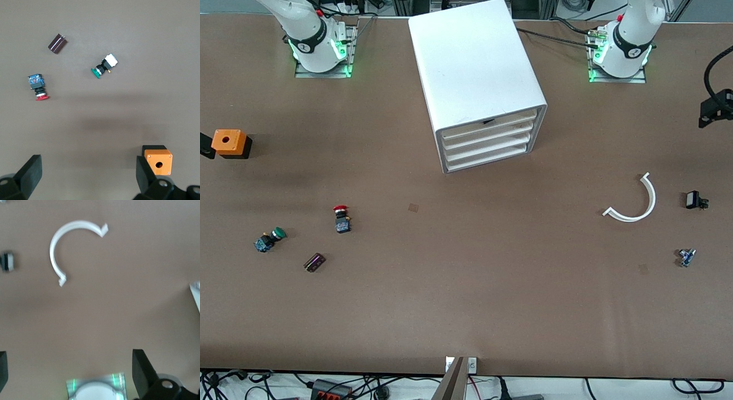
**What horizontal-and-vertical displacement aligns the gripper with the white curved strip at x=56, y=241? Give it in cm. Answer in a sentence.**
To line the gripper up with the white curved strip at x=56, y=241, it should move 6.3 cm left and 11.3 cm up.

**what's the forward distance to the white curved strip at x=56, y=241 from the fingertips along the tool axis
Give it in cm. Answer in a sentence.**
The axial distance from the jaws to the white curved strip at x=56, y=241 is 40.4 cm.

